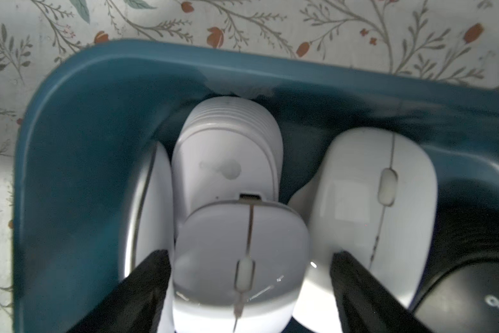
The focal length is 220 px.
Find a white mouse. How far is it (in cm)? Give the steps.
Position in the image: (241, 270)
Opposite edges: (173, 267), (306, 267)
Size in the image = 306 - 173 = 133 px
True size: about 5.2 cm
Distance from the camera = focal length * true size / size in the image = 220 * 5.2 / 133 = 8.6 cm
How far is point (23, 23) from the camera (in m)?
0.15
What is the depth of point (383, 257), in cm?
9.4
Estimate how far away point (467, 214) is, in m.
0.11
